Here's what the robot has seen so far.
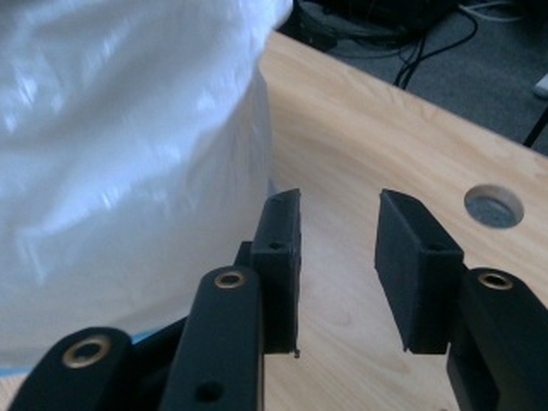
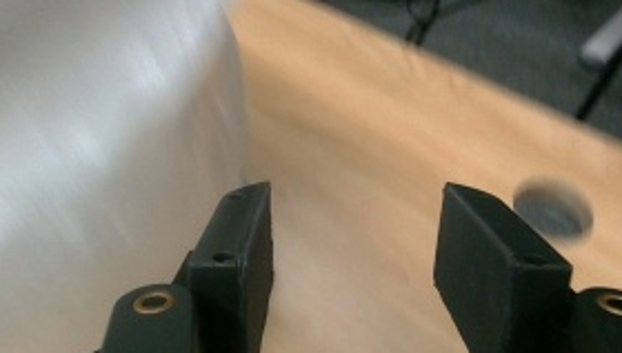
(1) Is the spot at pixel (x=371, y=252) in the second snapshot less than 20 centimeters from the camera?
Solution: no
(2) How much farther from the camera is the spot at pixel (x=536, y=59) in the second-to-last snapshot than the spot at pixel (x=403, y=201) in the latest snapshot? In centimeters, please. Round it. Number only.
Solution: 102
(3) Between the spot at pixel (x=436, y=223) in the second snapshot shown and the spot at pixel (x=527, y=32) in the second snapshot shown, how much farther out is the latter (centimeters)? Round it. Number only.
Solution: 113
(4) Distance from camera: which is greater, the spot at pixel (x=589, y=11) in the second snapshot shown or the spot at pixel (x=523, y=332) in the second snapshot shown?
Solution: spot at pixel (x=589, y=11) in the second snapshot shown
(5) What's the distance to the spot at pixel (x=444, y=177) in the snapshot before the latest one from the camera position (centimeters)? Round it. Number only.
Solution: 34
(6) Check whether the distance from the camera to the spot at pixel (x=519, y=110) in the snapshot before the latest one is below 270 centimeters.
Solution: yes
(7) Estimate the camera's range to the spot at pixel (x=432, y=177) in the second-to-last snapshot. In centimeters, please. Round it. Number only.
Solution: 34
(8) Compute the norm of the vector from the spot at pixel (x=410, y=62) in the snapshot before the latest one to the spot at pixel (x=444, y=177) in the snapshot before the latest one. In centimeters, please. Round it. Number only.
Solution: 127
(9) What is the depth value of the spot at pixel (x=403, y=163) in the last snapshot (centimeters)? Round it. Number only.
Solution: 34
